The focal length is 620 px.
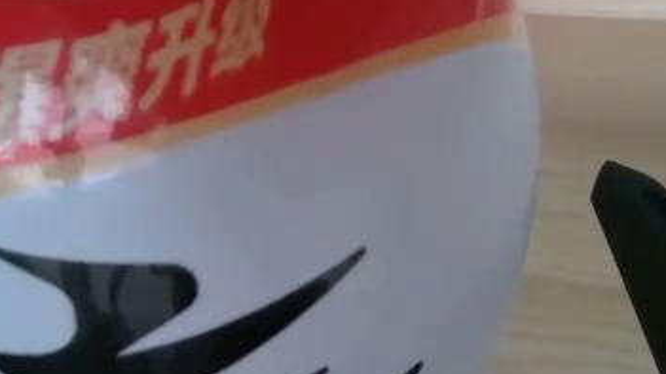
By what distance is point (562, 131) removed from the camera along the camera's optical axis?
0.992 ft

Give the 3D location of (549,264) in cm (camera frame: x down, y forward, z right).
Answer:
(3.0, 24.3, 8.4)

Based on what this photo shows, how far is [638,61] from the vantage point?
33.9 centimetres

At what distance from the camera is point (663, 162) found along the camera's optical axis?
28.2 centimetres

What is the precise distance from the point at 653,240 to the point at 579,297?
13.9 cm

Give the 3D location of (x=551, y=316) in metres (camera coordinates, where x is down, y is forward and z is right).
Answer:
(0.047, 0.226, 0.079)

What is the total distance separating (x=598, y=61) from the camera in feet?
1.122

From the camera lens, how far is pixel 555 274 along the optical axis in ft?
0.787

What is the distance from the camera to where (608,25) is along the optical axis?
36.8cm

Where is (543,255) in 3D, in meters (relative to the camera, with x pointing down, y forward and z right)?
(0.027, 0.247, 0.083)

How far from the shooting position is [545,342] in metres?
0.218

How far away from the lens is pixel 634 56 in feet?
1.128

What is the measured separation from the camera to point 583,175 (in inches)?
10.99
